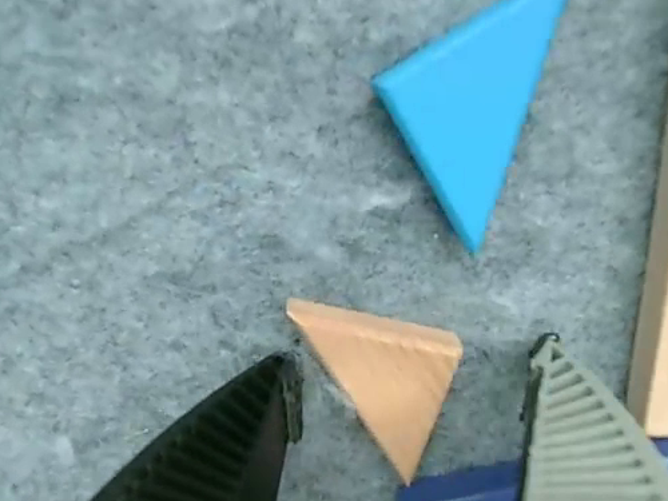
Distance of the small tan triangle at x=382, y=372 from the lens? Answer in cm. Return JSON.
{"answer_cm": 11.5}
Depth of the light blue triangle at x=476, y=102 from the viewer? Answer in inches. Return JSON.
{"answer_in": 3.8}
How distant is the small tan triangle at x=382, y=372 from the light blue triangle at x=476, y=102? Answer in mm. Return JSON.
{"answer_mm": 52}
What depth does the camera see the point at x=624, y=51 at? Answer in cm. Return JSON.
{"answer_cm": 10.1}
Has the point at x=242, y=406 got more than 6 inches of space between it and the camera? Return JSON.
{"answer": false}
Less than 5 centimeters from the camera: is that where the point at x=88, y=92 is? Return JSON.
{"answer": false}
